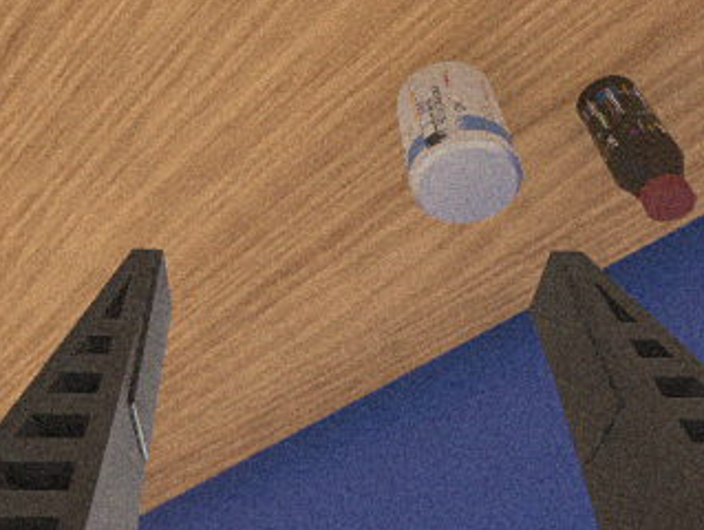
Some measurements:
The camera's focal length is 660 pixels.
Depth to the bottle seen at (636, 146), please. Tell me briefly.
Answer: The bottle seen at (636, 146) sits about 468 millimeters away.
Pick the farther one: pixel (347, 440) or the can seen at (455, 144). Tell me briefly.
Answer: I think pixel (347, 440).
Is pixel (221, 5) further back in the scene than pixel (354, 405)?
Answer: no
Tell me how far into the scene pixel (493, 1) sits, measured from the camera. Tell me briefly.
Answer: Looks like 473 millimeters.
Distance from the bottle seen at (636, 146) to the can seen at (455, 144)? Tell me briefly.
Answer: Roughly 129 millimeters in a straight line.
